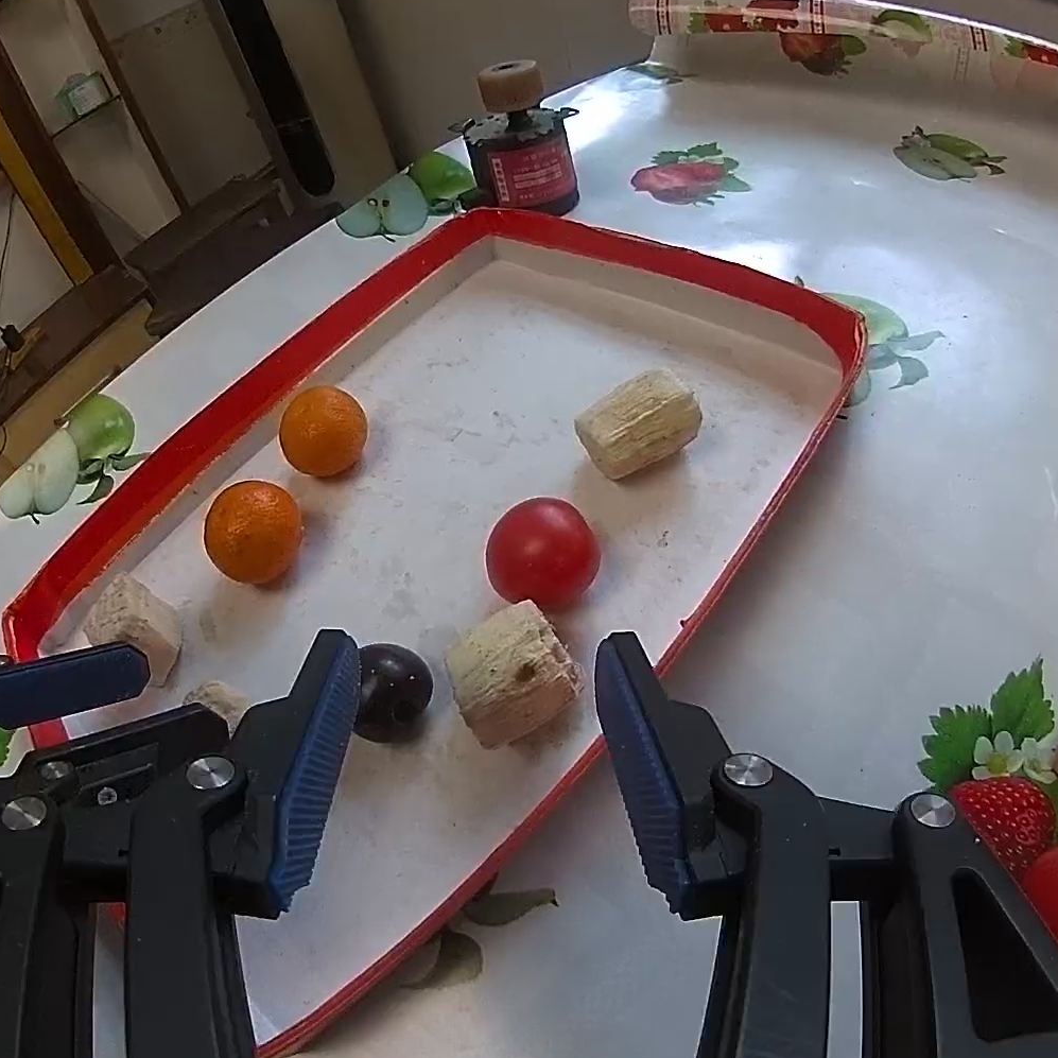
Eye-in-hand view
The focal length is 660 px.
To correct an aim that landed on the beige chunk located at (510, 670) when the orange located at (252, 532) was the target, which way in the image should it move, right or left? Left
Explaining to a person looking back at the camera: is the beige chunk on their left or right relative to the orange located at (252, 532)? Left
